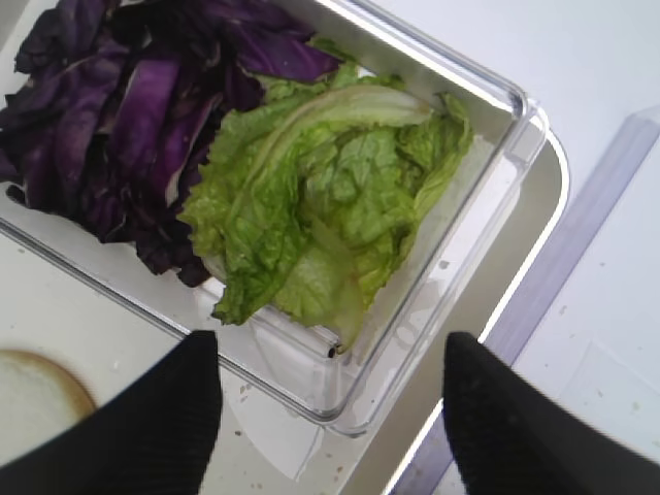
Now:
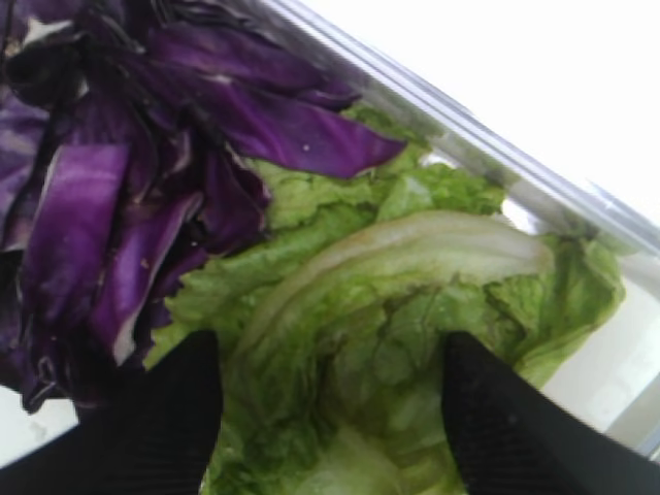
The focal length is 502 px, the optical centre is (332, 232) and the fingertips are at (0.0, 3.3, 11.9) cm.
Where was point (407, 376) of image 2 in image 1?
[353, 194]
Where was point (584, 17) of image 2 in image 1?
out of view
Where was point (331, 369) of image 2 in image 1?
[306, 188]
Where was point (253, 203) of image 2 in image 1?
[255, 94]
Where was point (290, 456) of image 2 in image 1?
[282, 249]
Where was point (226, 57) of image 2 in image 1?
[238, 8]
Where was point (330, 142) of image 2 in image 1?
[300, 60]
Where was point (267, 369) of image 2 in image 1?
[266, 188]
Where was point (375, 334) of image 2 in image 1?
[332, 164]
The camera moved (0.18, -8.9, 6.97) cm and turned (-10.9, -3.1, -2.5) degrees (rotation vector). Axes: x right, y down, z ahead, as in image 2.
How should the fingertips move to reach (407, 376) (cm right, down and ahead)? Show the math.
Same point in image 1: (353, 194)
Lens distortion: small
With the camera's turn undone = (353, 194) rotated by (10.9, 3.1, 2.5) degrees = (385, 97)
Disparity in y = 97 - 376 = -279 px
Pixels from centre = 97 - 232 = -135 px
Depth = (focal length · move down - pixels from centre · move ahead) / disparity = (502 · (-8.9) - (-135) · 6.97) / (-279) = (-4467.8 - (-940.95)) / (-279) = -3526.85 / (-279) = 12.6 cm
Right of the camera = (x - centre x) · depth / focal length = (407 - 332) · 12.6 / 502 = 1.9 cm
Down from the camera = (y - centre y) · depth / focal length = (376 - 232) · 12.6 / 502 = 3.6 cm
From the fingertips = (right, down, depth) - fingertips = (1.9, 3.6, 12.6) - (0.0, 3.3, 11.9) = (1.9, 0.3, 0.7) cm
Between the fingers? maybe
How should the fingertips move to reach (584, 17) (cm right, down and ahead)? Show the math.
Same point in image 1: out of view, so can't triangulate
Depth by eye ≈ 12.6 cm
Right of the camera ≈ 6.2 cm
Down from the camera ≈ -5.3 cm
From the fingertips = (right, down, depth) - fingertips = (6.2, -5.3, 12.6) - (0.0, 3.3, 11.9) = (6.2, -8.6, 0.7) cm
Between the fingers? no
